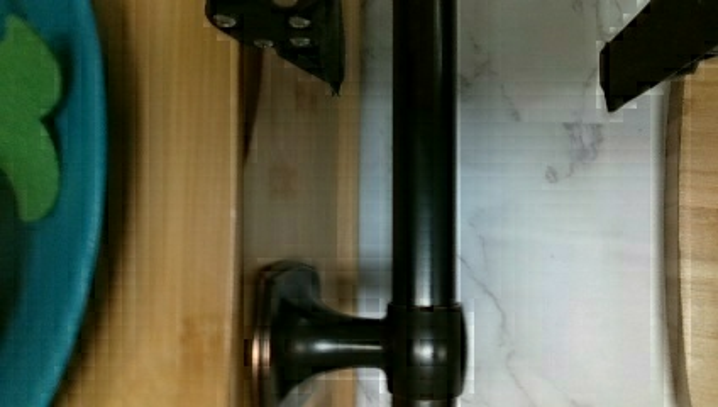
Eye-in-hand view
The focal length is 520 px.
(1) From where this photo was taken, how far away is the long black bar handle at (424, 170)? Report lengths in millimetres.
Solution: That's 169 mm.
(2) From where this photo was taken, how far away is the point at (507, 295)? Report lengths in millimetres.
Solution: That's 245 mm.
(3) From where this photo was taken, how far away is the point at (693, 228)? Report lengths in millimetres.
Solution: That's 212 mm.
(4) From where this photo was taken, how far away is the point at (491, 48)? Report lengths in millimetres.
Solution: That's 252 mm.
